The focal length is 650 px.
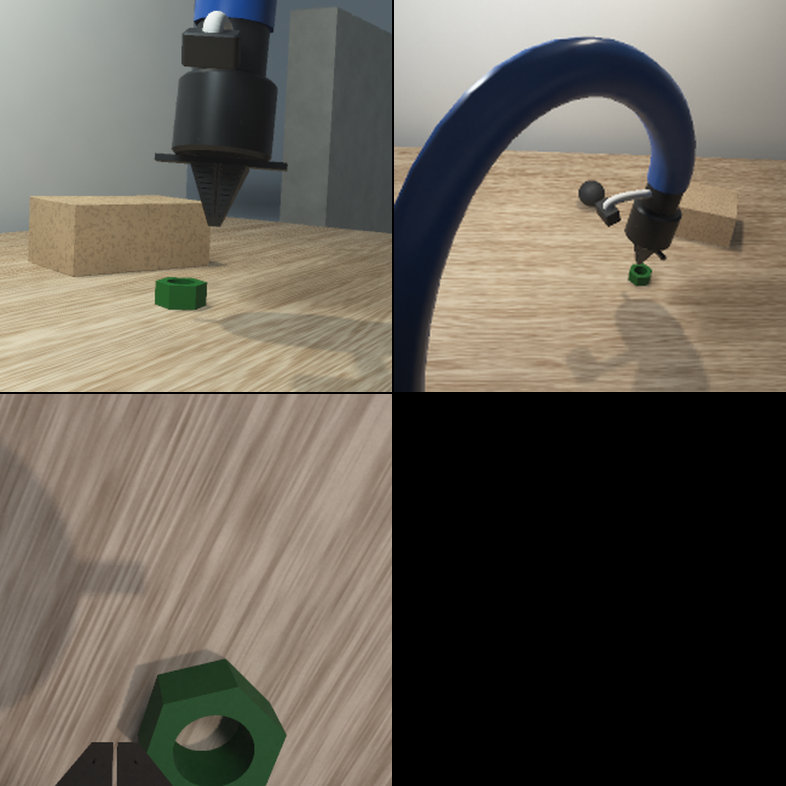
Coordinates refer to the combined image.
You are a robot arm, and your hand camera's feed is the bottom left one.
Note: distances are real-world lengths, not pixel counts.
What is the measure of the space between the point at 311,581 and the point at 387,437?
47 mm

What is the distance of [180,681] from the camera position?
20.0 centimetres

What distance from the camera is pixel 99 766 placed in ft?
0.395

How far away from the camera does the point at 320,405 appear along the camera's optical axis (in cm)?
18.9

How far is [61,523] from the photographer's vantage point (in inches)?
7.43

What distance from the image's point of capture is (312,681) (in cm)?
21.6

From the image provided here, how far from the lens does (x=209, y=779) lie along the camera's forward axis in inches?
8.00

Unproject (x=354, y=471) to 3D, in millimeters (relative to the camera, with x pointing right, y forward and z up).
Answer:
(46, 196, 35)

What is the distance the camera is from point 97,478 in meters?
0.186

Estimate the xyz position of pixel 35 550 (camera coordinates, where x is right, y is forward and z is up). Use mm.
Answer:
(-47, 190, 12)

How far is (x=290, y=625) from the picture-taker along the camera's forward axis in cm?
20.9
